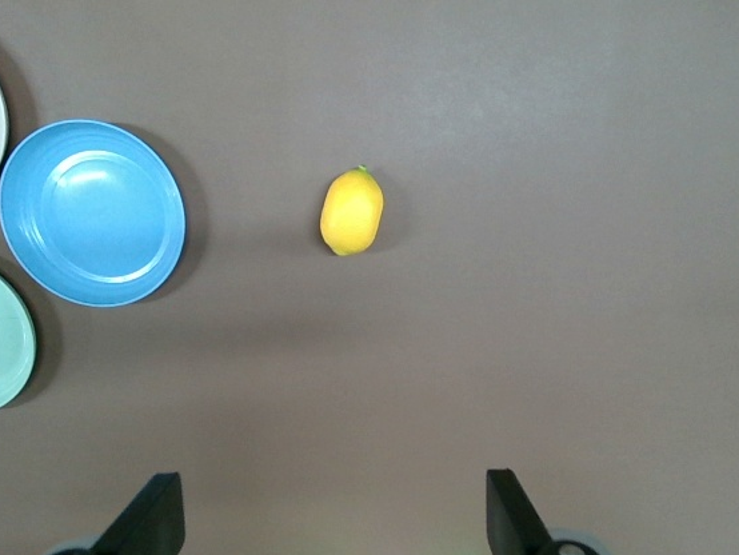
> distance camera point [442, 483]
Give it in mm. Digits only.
640
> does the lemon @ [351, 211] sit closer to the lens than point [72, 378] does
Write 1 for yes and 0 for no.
1
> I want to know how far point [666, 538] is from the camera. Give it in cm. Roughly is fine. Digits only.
65
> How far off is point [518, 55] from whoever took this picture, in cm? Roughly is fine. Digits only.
53
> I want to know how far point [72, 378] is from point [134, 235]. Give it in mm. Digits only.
202
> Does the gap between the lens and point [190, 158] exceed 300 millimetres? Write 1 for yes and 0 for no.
1
